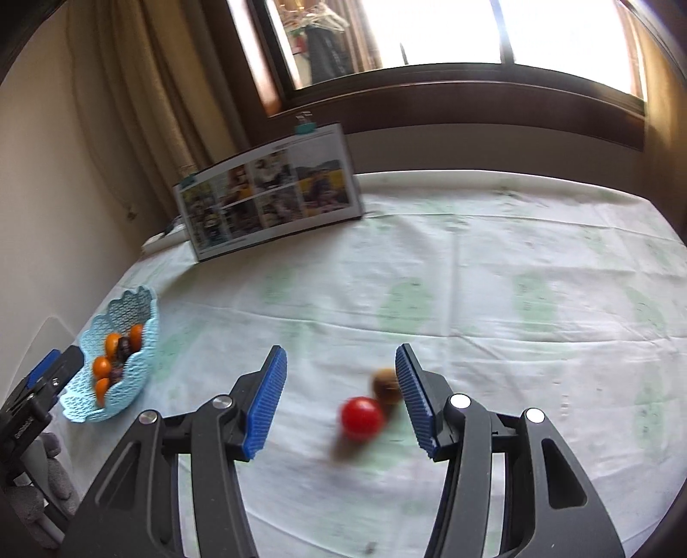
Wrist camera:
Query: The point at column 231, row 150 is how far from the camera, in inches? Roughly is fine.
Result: around 29 inches
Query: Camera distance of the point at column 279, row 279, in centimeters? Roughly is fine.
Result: around 31 centimeters
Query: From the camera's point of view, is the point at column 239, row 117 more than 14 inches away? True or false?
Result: true
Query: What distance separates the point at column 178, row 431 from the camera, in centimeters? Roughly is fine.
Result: around 6 centimeters
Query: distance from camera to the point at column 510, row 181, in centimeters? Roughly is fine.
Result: around 33 centimeters
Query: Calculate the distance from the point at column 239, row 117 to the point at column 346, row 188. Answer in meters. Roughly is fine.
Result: around 0.64 meters
